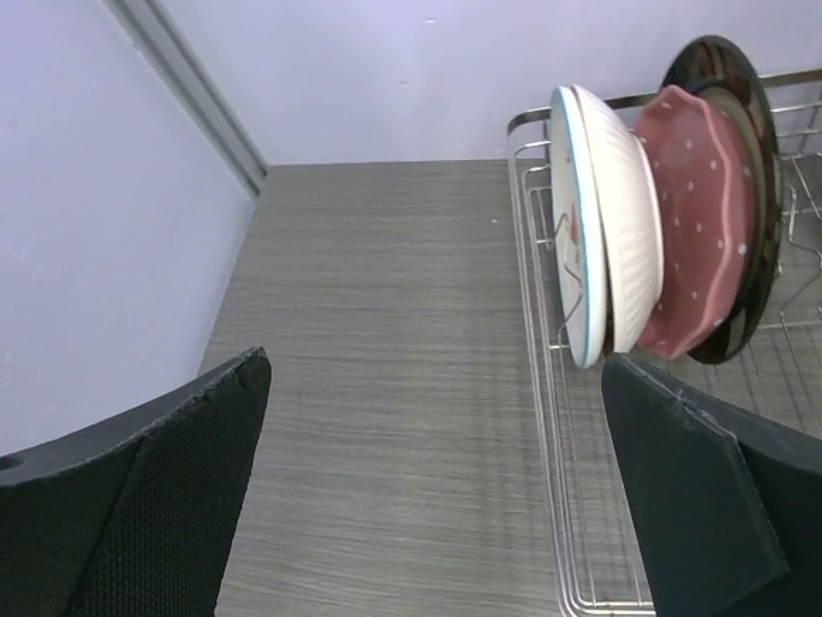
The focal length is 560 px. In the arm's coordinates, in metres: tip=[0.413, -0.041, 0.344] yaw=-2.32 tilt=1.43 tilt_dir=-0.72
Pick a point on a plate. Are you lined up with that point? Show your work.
Plate: pixel (586, 329)
Spot straight below the gripper: (520, 541)
Error right in the image ≈ 0.056 m
Error up in the image ≈ 0.097 m
Image right, in the arm's axes = (cos(yaw), sin(yaw)) = (cos(-2.32), sin(-2.32)) = (-0.681, -0.732)
Image up, in the arm's axes = (-sin(yaw), cos(yaw)) = (0.732, -0.681)
Move = error right · image right + error up · image up = 0.056 · (-0.681, -0.732) + 0.097 · (0.732, -0.681) = (0.033, -0.107) m
Goal = tip + move = (0.413, -0.041) + (0.033, -0.107) = (0.446, -0.148) m
Distance to move = √(0.033² + (-0.107)²) = 0.112 m
Lined up (within 0.02 m)? 0.112 ≥ 0.02, so no
